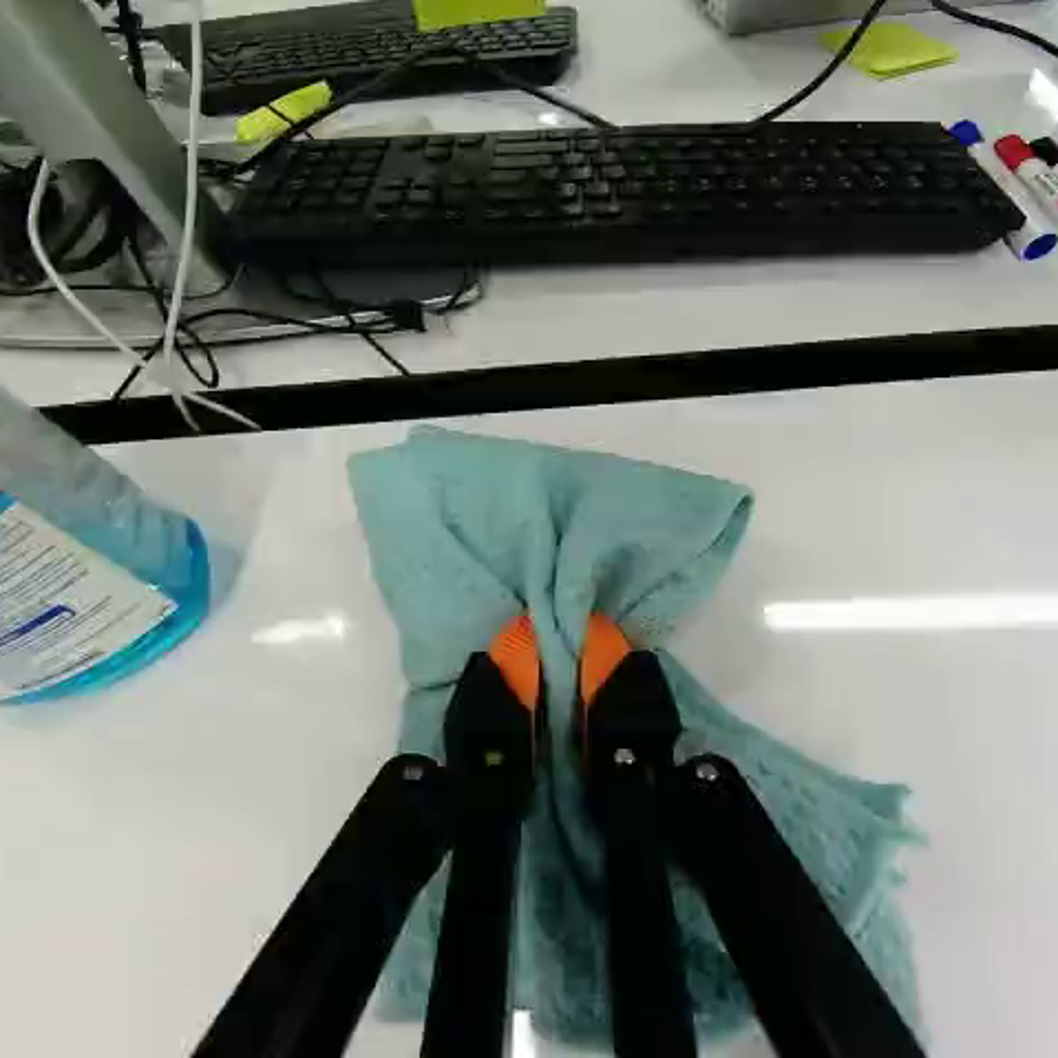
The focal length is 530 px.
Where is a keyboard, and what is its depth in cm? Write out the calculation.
Pixel: (623, 193)
Endpoints: (234, 208), (997, 184)
Span in the image = √((997 − 234)² + (208 − 184)²) = 763 px
Actual span ≈ 42.7 cm
Distance from the camera = focal length × actual span ÷ span in the image = 530 × 42.7 ÷ 763 = 29.7 cm
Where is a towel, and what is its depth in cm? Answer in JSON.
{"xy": [467, 511], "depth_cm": 17.8}
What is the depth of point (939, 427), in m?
0.25
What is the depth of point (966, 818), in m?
0.18
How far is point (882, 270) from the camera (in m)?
0.29
